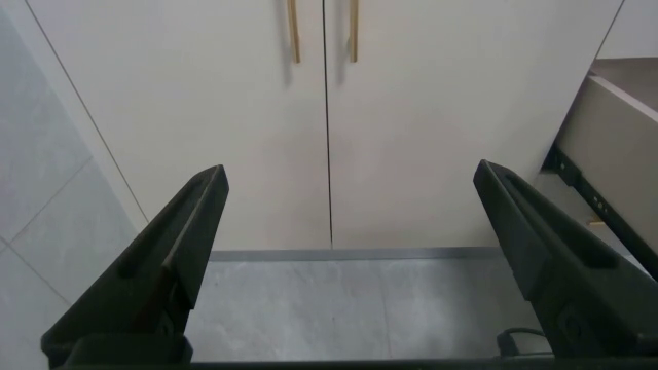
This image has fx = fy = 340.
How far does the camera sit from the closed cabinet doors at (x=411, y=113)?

Its depth is about 56.0 cm.

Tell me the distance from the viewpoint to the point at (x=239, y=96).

It's about 54.1 cm away.

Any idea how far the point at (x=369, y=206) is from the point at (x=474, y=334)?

About 37.7 cm.

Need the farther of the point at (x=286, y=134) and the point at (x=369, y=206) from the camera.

The point at (x=369, y=206) is farther.

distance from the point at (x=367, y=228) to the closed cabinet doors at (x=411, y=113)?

Close to 29.2 cm.

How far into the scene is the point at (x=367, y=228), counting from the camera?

Somewhere near 75.0 cm.

